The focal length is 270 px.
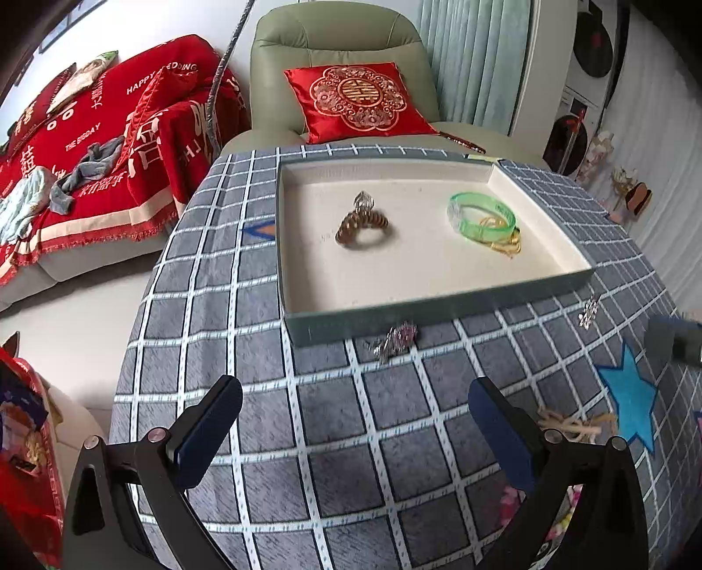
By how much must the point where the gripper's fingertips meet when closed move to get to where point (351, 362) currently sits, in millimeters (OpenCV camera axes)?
(-2, 3, 32)

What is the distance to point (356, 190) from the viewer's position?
283mm

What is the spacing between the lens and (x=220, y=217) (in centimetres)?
25.3

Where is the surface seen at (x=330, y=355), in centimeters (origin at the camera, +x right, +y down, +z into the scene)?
(-1.5, 3.5, 16.5)

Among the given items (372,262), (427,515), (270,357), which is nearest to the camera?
(427,515)

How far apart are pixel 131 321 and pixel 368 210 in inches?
41.33

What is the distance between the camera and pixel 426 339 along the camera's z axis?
17.5 centimetres

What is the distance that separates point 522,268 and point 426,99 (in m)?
1.04

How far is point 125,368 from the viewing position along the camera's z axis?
0.14 meters

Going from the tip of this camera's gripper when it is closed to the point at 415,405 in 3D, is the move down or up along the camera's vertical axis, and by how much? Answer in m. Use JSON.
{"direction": "down", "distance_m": 0.027}

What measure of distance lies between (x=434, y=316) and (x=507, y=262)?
0.379 ft

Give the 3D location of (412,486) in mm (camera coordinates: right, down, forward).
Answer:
(31, 99, 117)

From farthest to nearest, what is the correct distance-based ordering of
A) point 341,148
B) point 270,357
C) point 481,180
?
1. point 341,148
2. point 481,180
3. point 270,357

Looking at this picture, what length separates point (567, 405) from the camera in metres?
0.14

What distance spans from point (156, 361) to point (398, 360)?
16.9 centimetres

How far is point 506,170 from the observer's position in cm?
39.3

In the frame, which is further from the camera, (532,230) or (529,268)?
(532,230)

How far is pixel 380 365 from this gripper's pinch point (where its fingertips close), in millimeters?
36

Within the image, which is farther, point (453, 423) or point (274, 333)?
point (274, 333)

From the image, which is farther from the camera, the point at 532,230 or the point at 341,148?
the point at 341,148

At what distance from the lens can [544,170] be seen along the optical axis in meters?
0.43

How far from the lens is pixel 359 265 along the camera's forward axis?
20.9 centimetres

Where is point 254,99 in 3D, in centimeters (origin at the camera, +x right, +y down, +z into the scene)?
(-37.4, -74.7, 75.5)

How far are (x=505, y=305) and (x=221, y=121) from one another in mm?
1217

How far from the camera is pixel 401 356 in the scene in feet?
0.55

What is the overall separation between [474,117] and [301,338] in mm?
1194

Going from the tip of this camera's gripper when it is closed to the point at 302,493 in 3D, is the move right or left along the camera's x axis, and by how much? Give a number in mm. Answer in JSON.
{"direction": "left", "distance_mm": 27}
